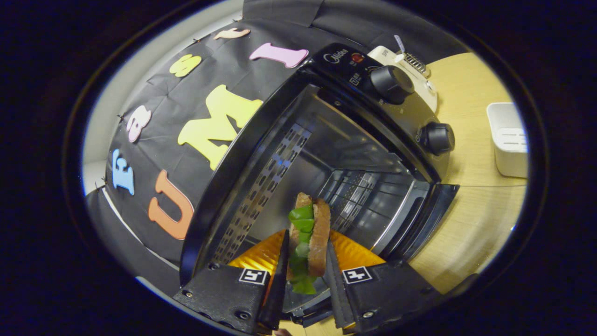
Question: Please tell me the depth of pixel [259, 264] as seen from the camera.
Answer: 7.2 centimetres.

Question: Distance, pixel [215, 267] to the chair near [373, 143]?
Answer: No chair in this image.

